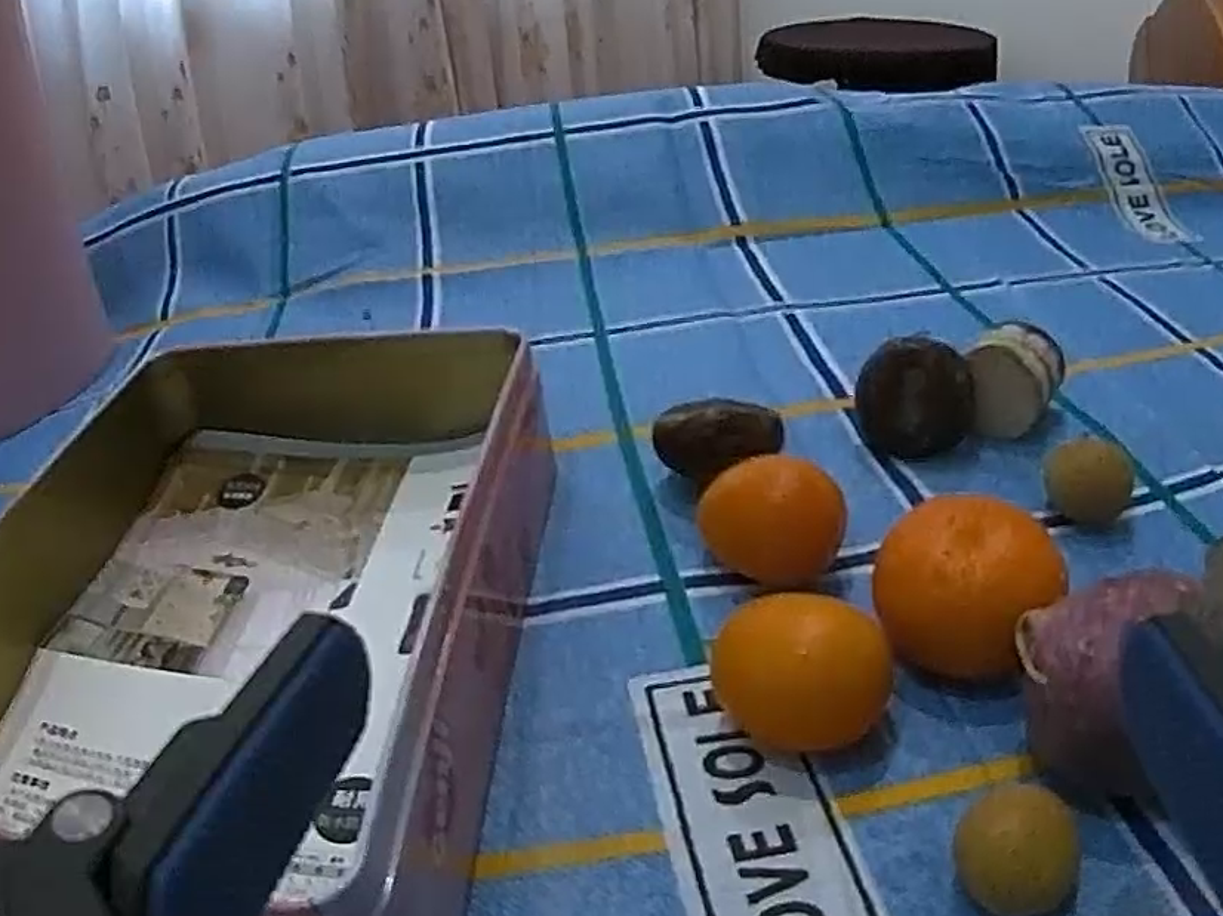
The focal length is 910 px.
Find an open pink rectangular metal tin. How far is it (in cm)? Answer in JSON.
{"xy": [471, 626], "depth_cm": 18.8}
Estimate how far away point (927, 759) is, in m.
0.185
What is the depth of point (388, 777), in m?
0.134
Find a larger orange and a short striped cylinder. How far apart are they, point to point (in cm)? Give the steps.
Larger orange: at (970, 585), depth: about 19.6 cm
Short striped cylinder: at (1014, 378), depth: about 28.6 cm
Difference in the image plane: about 5.9 cm
Depth difference = 28.6 - 19.6 = 9.0 cm
Straight-line distance = sqrt(difference in the image plane^2 + depth difference^2) = sqrt(5.9^2 + 9.0^2) = 10.8 cm
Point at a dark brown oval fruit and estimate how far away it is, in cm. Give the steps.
Pixel: (718, 437)
Edge pixels: (660, 462), (768, 407)
Apparent size = sqrt((768 - 660)^2 + (462 - 407)^2) = 121 px
Real size: about 3.6 cm
Distance = focal length * real size / apparent size = 910 * 3.6 / 121 = 27.1 cm
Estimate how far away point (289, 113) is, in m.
1.171
